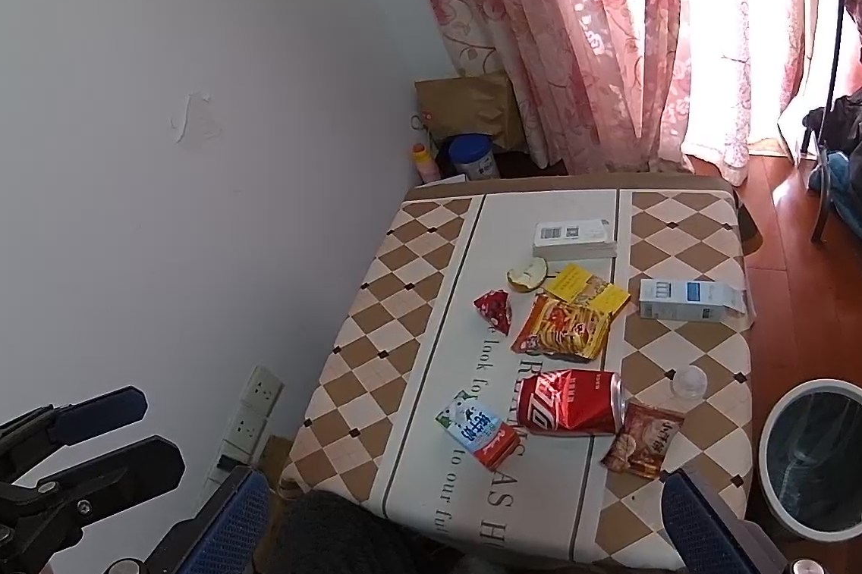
Compared with the blue-white box at (x=690, y=301), which side is the red wrapper at (x=495, y=308) on in the image, left or right? Left
To get the small milk carton at (x=476, y=428) over to the blue-white box at (x=690, y=301), would it have to go right or left in the image? Right
Locate the brown snack wrapper at (x=645, y=440) first; is the small milk carton at (x=476, y=428) on its left or right side in the image? Left
